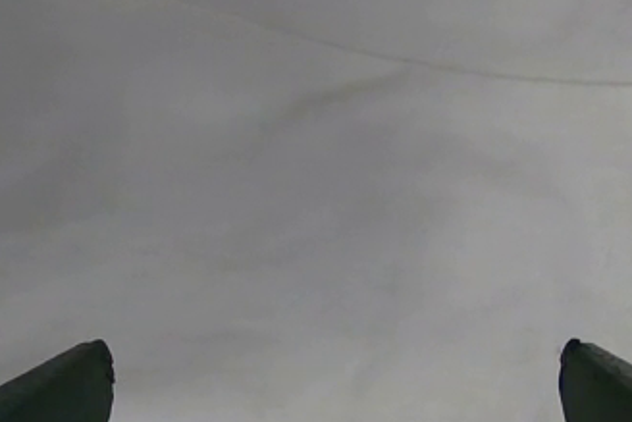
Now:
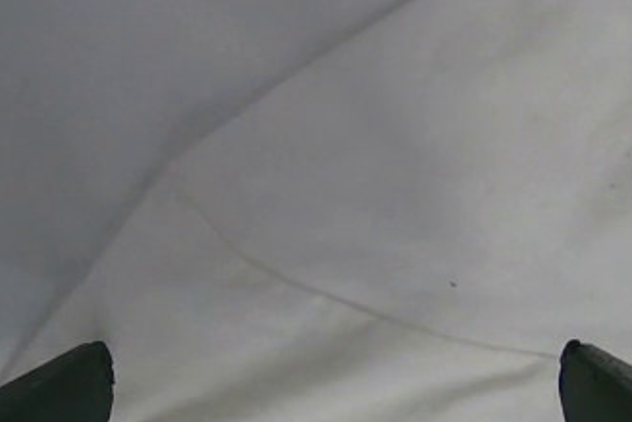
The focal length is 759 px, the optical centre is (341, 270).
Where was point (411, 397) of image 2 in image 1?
[256, 104]
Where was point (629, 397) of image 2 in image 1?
on the gripper
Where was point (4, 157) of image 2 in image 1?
out of view
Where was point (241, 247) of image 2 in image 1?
out of view
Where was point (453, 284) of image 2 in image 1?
out of view
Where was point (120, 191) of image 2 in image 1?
out of view
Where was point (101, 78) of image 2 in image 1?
out of view
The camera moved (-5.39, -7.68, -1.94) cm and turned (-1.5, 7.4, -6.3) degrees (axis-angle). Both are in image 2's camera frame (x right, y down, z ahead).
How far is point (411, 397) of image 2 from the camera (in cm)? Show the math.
In image 1: (256, 104)
Lens distortion: small
Without the rotation = (256, 104) rotated by (1.5, -7.4, 6.3) degrees = (175, 65)
Parallax in y = 65 − 397 = -332 px
Pixels from centre = 65 − 270 = -205 px
Depth = (focal length × move down − pixels from centre × move ahead) / parallax = (759 × (-7.68) − (-205) × (-1.94)) / (-332) = (-5829.12 − 397.7) / (-332) = -6226.82 / (-332) = 18.8 cm
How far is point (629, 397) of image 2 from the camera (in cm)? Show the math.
In image 1: it moves with the camera, so can't triangulate
Depth ≈ 11.4 cm
